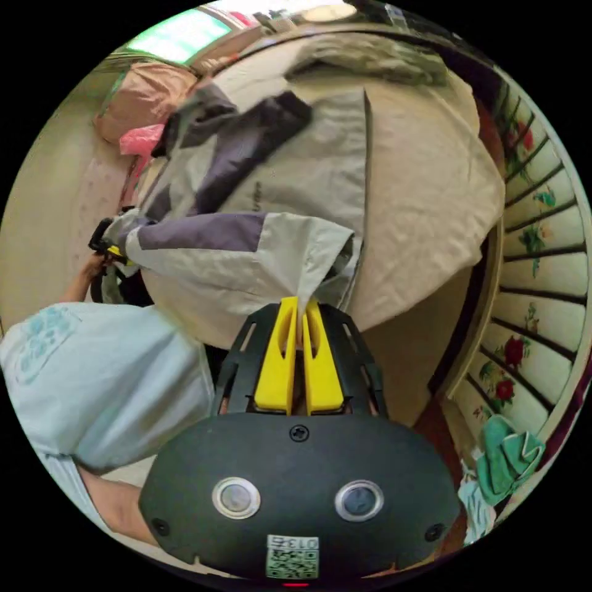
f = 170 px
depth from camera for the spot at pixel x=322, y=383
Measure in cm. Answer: The depth is 6.6 cm.
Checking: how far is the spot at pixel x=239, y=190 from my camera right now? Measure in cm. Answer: Its depth is about 28.6 cm.
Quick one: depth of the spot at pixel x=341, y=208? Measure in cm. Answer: That's 21.9 cm.
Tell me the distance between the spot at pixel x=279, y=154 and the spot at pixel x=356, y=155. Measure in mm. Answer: They're about 140 mm apart.
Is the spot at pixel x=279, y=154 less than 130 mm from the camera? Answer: no
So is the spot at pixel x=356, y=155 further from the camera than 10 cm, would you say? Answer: yes
